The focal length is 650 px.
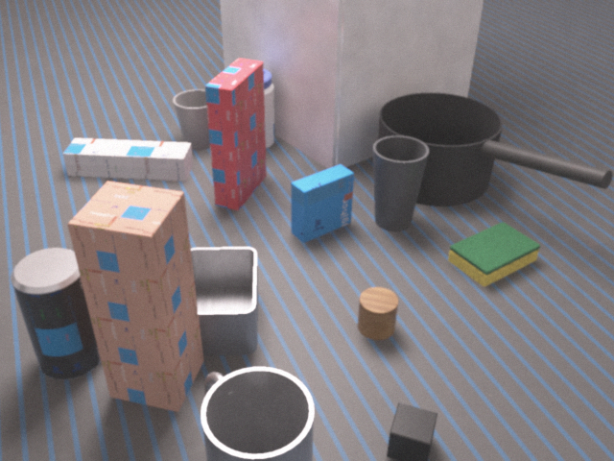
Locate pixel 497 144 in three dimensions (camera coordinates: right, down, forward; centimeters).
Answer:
(24.6, -11.1, 85.2)

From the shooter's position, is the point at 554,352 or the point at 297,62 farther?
the point at 297,62

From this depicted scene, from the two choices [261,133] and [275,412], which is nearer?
[275,412]

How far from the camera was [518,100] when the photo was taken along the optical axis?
1195 mm

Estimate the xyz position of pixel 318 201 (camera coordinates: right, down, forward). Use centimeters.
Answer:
(1.5, -3.7, 81.4)

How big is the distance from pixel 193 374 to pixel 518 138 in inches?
27.29

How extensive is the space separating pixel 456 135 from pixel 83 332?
2.100 feet

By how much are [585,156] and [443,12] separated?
1.041 feet

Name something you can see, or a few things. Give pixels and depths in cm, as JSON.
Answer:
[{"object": "bin", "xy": [226, 293], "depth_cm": 75.1}, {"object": "can", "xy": [56, 313], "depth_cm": 59.1}, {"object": "block", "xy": [412, 433], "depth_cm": 56.0}, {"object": "cylinder", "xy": [377, 313], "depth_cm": 67.6}]

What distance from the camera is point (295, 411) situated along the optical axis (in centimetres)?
52.9

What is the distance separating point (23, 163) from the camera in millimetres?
993

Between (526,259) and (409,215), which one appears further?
(409,215)

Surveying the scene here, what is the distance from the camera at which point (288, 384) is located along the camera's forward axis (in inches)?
20.39

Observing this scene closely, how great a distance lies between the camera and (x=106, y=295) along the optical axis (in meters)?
0.55

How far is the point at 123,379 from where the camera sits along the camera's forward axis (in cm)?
60.8

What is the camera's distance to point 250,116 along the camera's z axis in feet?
2.84

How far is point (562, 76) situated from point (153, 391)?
3.405 ft

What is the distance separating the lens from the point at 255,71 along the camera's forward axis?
2.781ft
